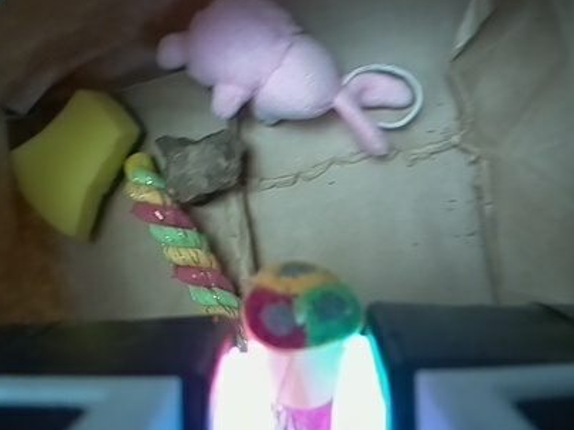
If the image were flipped only top to bottom, which side of the pink plush would the yellow sponge be on, right or left? -> left
When the yellow sponge is spotted after the pink plush during a straight side-to-side glance across the photo, toward which side, left or right, is the glance moving? -> left
Which is safer from a crop that removes the bottom part of the photo, the pink plush or the yellow sponge? -> the pink plush
